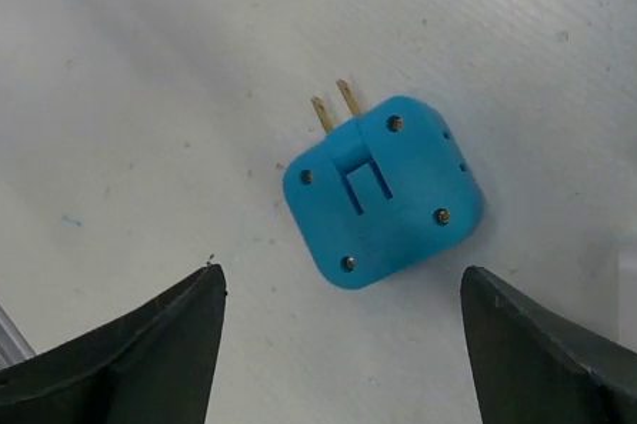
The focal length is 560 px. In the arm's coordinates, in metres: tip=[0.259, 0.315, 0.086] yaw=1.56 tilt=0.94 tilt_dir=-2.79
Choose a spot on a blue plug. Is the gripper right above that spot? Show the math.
Blue plug: pixel (384, 196)
Spot straight below the gripper: (406, 262)
Error right in the picture ≈ -0.008 m
Error up in the picture ≈ 0.022 m
Picture right, in the arm's axes = (cos(yaw), sin(yaw)) = (cos(1.56), sin(1.56)) = (0.011, 1.000)
Picture up, in the arm's axes = (-sin(yaw), cos(yaw)) = (-1.000, 0.011)
Move = error right × picture right + error up × picture up = -0.008 × (0.011, 1.000) + 0.022 × (-1.000, 0.011) = (-0.022, -0.008) m
Target = tip + move = (0.259, 0.315) + (-0.022, -0.008) = (0.237, 0.307) m
Distance to move = √((-0.022)² + (-0.008)²) = 0.023 m
Lined up (within 0.02 m)? 0.023 ≥ 0.02, so no
